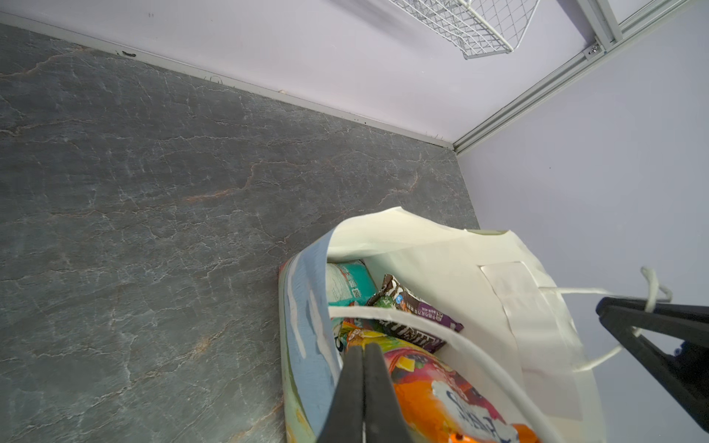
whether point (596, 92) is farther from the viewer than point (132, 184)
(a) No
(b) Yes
(b)
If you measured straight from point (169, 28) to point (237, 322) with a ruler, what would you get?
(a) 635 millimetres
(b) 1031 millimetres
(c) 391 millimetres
(c)
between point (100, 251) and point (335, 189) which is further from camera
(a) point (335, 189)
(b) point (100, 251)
(a)
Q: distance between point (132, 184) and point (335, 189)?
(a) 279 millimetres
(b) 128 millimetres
(a)
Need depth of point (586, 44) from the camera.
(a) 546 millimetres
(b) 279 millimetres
(a)
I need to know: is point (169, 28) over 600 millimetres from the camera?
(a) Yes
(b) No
(b)
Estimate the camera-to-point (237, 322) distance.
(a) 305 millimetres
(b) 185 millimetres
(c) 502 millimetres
(a)
